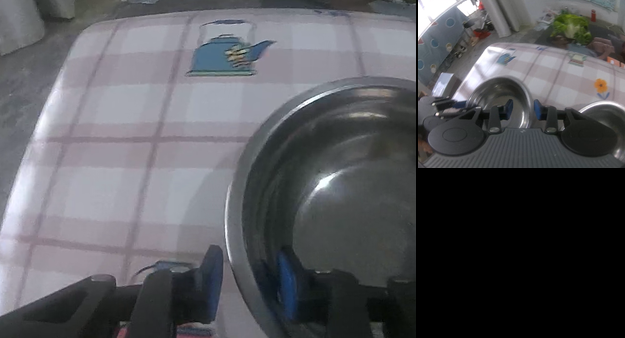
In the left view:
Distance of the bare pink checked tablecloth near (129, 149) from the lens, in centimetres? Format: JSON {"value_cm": 24.4}
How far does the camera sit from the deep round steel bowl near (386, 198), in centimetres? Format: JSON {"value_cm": 18.1}
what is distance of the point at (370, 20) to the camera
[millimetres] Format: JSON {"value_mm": 288}
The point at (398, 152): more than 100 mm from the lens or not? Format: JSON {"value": true}
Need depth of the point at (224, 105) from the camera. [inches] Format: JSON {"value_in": 10.0}
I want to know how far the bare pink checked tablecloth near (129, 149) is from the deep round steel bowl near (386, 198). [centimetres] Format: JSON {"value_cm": 16.7}
